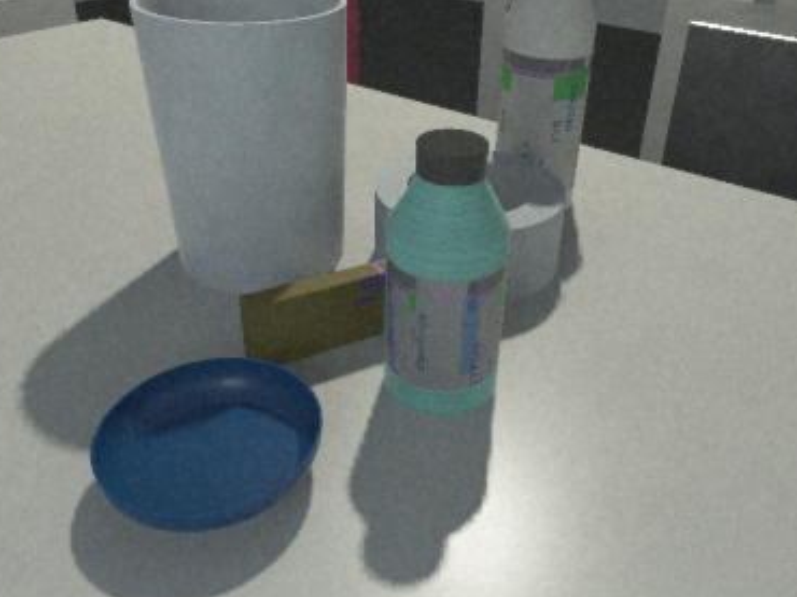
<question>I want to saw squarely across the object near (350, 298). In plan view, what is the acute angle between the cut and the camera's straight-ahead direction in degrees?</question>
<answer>27</answer>
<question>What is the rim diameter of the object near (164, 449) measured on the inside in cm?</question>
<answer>8.6</answer>
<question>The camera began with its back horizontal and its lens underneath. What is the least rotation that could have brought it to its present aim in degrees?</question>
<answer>56</answer>
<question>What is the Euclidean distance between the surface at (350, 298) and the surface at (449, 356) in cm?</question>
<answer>7.1</answer>
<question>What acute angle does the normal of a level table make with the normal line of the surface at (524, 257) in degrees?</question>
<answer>90</answer>
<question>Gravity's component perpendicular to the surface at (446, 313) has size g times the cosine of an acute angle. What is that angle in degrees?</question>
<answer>90</answer>
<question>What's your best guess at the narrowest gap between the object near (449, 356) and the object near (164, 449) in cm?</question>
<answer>4.0</answer>
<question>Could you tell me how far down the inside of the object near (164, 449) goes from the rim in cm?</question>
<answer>1.7</answer>
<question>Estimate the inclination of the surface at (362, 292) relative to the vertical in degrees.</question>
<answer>1</answer>
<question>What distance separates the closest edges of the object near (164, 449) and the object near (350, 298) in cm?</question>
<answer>1.5</answer>
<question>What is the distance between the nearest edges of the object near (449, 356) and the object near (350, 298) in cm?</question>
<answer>1.6</answer>
